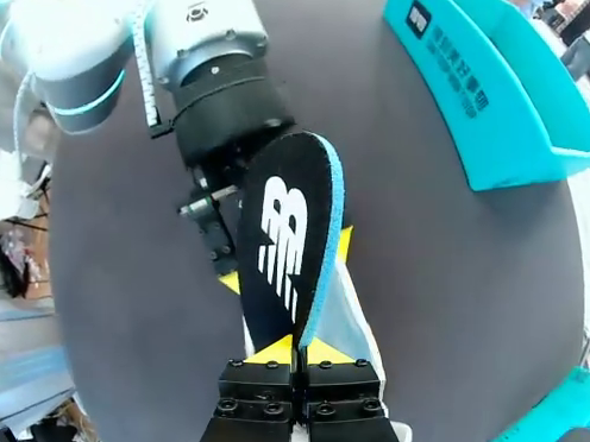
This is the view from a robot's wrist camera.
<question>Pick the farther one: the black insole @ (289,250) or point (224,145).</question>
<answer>Point (224,145) is further away.</answer>
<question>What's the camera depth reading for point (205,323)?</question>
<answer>I'd estimate 242 millimetres.</answer>
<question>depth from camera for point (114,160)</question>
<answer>About 283 millimetres.</answer>
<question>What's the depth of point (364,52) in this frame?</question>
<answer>Approximately 310 millimetres.</answer>
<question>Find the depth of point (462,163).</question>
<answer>Roughly 273 millimetres from the viewpoint.</answer>
